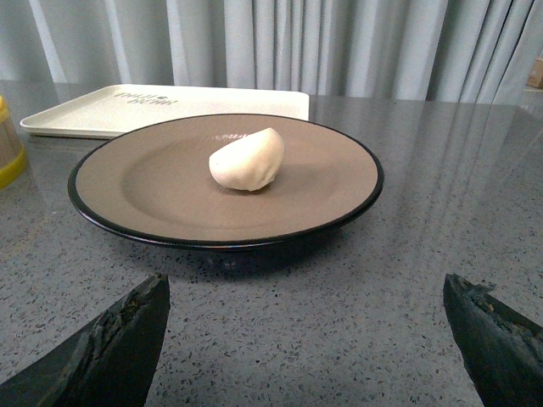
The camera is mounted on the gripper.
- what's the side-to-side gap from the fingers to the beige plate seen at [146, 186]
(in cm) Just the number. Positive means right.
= -10.6
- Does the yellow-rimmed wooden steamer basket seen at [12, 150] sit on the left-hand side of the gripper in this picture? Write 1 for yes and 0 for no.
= 1
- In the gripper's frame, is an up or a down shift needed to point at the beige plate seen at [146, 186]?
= down
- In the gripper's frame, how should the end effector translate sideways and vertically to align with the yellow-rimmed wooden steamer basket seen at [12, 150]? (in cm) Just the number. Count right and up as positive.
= -26.5, -4.7
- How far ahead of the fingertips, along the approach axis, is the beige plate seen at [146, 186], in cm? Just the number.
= 15.8
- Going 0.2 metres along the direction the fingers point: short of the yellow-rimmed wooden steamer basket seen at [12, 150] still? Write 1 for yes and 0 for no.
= 1
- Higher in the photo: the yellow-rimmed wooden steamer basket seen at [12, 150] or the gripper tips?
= the yellow-rimmed wooden steamer basket seen at [12, 150]
